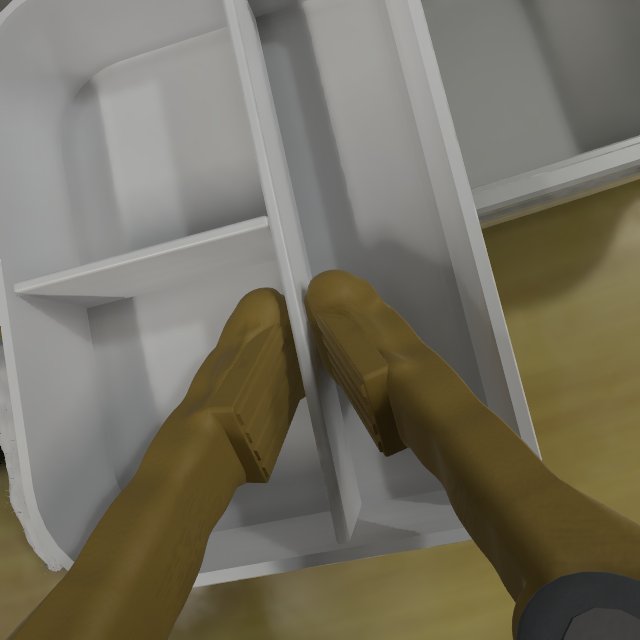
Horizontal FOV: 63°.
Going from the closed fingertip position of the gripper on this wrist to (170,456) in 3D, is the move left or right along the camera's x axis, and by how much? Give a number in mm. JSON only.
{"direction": "left", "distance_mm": 24}

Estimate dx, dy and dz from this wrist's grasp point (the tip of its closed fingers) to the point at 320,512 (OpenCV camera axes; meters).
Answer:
(0.003, 0.051, 0.006)

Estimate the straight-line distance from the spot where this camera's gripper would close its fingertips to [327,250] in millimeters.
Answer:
26

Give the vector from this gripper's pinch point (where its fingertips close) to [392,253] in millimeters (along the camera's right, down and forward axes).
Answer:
(23, -20, 11)

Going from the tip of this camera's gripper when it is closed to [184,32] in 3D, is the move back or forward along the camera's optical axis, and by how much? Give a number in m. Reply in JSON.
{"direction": "forward", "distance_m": 0.022}

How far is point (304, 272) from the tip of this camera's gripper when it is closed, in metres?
0.01

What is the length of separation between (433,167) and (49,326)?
110 millimetres

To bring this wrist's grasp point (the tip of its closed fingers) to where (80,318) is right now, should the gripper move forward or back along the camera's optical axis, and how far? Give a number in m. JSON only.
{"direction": "forward", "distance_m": 0.019}

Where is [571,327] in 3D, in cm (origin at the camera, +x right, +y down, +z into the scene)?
(13.5, 0.4, 28.1)

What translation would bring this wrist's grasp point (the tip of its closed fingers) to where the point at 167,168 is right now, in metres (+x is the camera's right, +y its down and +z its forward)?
(-0.044, -0.048, 0.024)

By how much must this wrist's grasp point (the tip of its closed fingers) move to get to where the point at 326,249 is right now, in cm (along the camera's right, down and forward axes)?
(0.5, -2.1, 1.4)

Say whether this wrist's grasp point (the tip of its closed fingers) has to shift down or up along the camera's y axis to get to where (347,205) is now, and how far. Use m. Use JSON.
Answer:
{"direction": "up", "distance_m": 0.034}

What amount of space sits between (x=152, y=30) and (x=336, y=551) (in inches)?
5.95

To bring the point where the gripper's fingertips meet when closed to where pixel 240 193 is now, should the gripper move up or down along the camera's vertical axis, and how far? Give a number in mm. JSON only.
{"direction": "up", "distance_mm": 39}

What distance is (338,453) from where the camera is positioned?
123 mm

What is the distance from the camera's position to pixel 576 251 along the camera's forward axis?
0.930 feet

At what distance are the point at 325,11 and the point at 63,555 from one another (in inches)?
6.38

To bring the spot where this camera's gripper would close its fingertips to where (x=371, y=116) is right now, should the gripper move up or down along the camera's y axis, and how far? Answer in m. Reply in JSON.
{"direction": "up", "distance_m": 0.060}

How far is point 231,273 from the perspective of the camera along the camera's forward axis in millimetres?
154

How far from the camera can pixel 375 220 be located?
0.486ft
